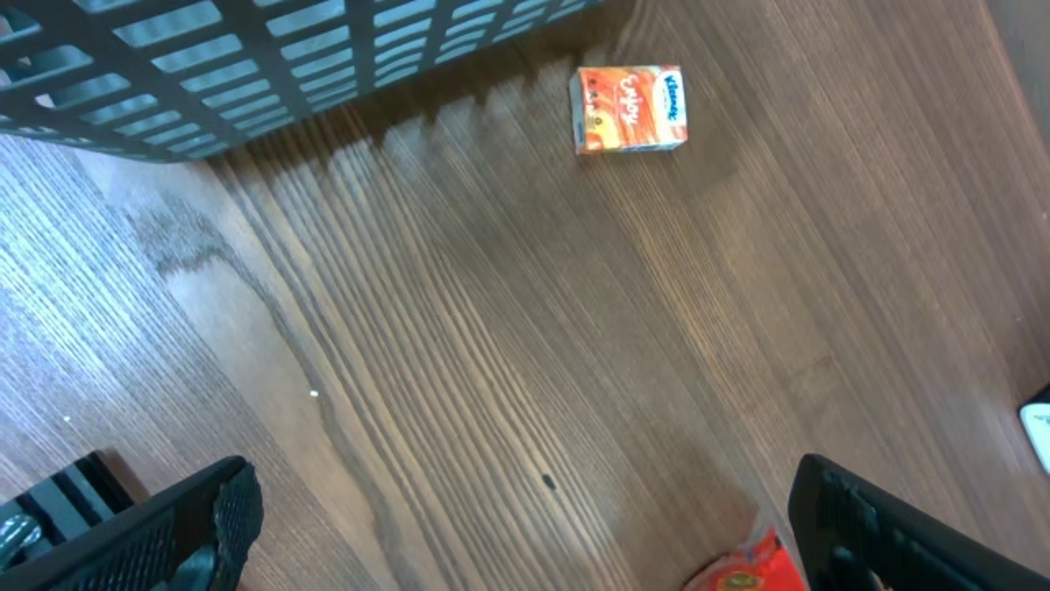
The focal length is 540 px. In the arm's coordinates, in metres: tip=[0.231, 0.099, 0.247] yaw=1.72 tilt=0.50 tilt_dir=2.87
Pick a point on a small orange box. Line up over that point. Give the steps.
Small orange box: pixel (629, 99)
Going straight down, the gripper lands at: (436, 347)
Error right in the image ≈ 0.120 m
Error up in the image ≈ 0.163 m
Image right, in the arm's axes = (cos(yaw), sin(yaw)) = (cos(1.72), sin(1.72)) = (-0.149, 0.989)
Image up, in the arm's axes = (-sin(yaw), cos(yaw)) = (-0.989, -0.149)
Move = error right * image right + error up * image up = 0.120 * (-0.149, 0.989) + 0.163 * (-0.989, -0.149) = (-0.179, 0.094) m
Goal = tip + move = (0.231, 0.099) + (-0.179, 0.094) = (0.052, 0.193) m
Distance to move = sqrt((-0.179)^2 + 0.094^2) = 0.202 m
Lined up before the move (within 0.02 m)? 0.202 >= 0.02, so no
